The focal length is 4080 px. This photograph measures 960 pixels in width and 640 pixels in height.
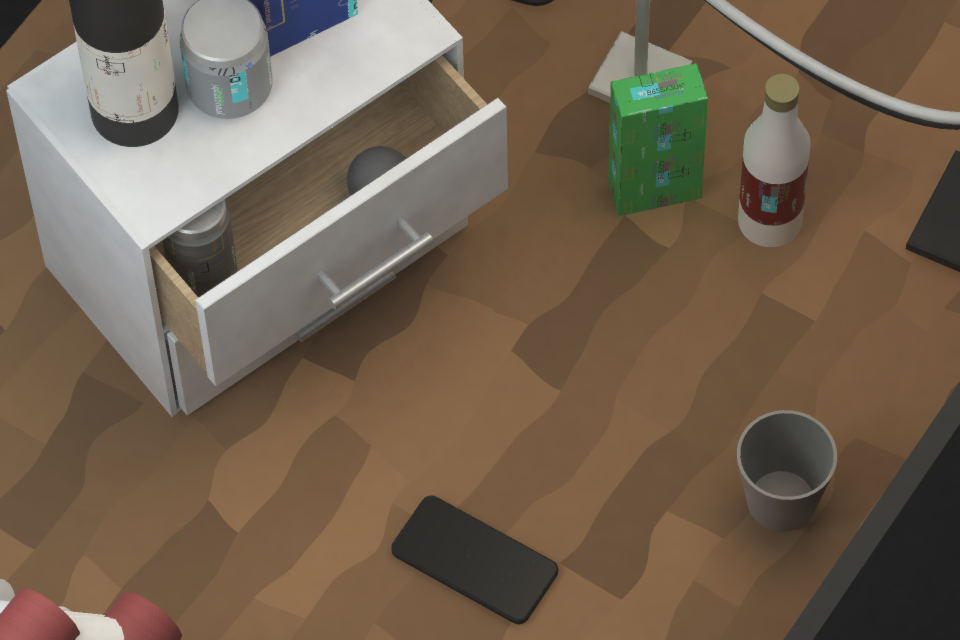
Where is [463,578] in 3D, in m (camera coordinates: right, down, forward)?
(-0.015, 0.230, 3.626)

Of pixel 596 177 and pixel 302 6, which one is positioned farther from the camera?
pixel 596 177

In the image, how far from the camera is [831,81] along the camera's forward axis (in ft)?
12.165

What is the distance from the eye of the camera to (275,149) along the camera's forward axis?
11.461ft

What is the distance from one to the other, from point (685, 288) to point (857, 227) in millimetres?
174

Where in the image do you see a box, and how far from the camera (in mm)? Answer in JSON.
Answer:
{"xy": [657, 139], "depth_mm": 3704}

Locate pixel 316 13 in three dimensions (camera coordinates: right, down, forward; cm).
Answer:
(-14.1, -26.4, 352.0)

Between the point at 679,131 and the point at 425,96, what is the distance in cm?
23.6

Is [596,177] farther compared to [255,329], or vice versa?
[596,177]

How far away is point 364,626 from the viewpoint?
361.4 centimetres

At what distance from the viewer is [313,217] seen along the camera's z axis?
363.1 centimetres

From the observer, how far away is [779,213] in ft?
12.266

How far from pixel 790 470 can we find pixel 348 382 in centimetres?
41.1

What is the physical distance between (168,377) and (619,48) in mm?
563

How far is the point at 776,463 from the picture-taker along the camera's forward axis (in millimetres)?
3666

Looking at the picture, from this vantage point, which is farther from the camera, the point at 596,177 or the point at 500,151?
the point at 596,177

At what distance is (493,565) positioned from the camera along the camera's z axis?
3631 millimetres

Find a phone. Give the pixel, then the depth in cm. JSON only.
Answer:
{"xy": [475, 559], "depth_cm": 363.4}

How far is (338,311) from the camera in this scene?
3.673m
